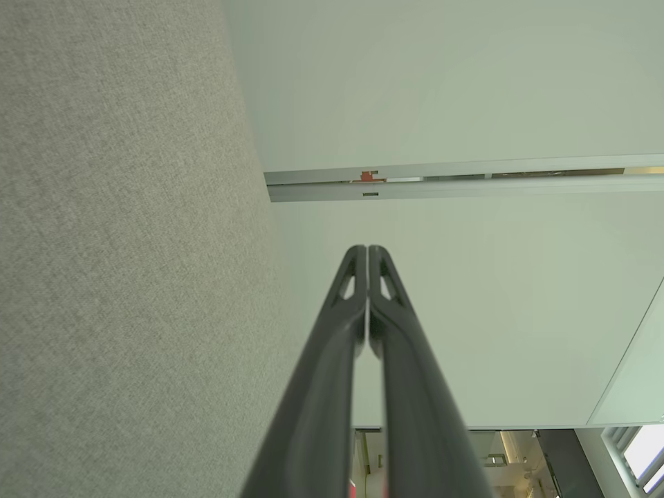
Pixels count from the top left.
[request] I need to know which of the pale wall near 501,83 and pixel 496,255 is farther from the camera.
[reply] Pixel 496,255.
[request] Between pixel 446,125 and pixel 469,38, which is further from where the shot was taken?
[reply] Pixel 446,125.
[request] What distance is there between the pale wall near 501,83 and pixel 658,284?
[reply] 67.6 cm.
